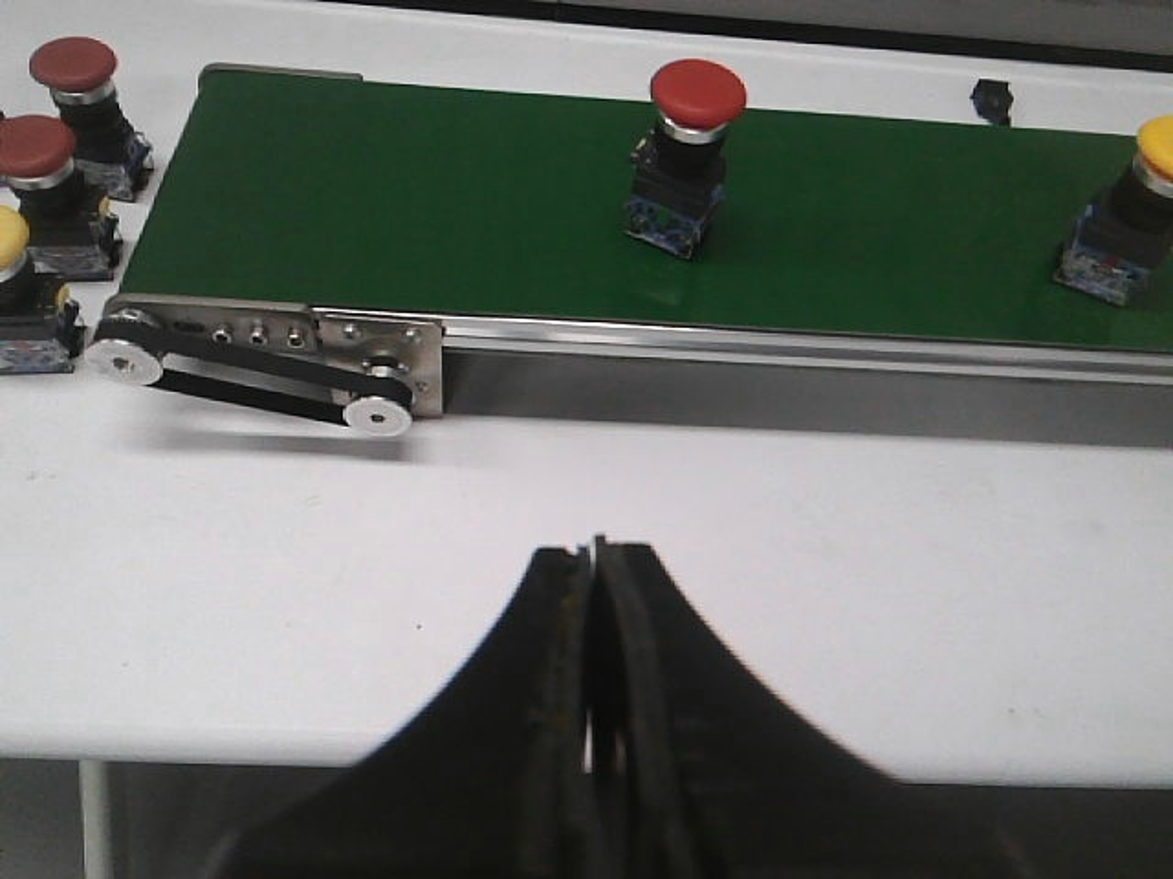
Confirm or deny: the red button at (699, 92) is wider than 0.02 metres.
Yes.
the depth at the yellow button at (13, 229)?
0.365 metres.
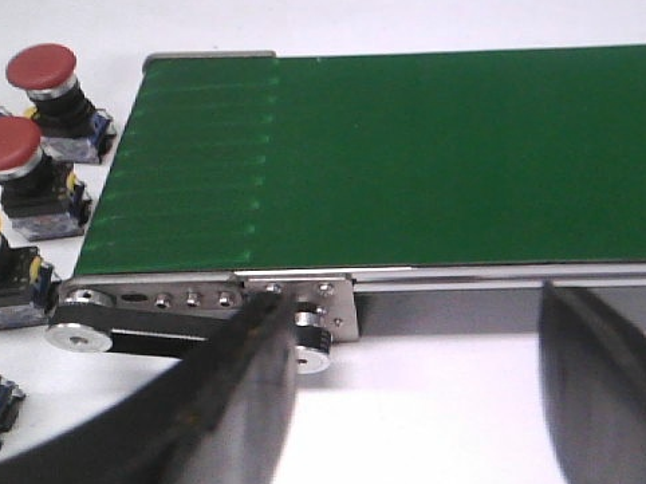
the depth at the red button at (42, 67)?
0.380 metres.
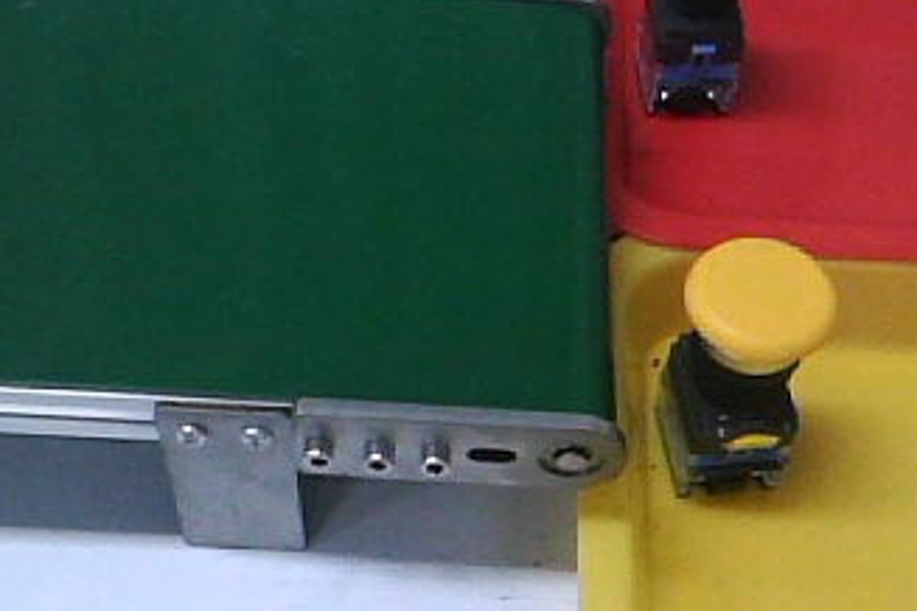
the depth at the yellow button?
0.341 metres.
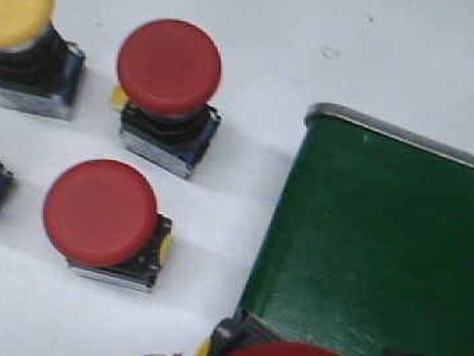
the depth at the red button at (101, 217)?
0.219 metres.
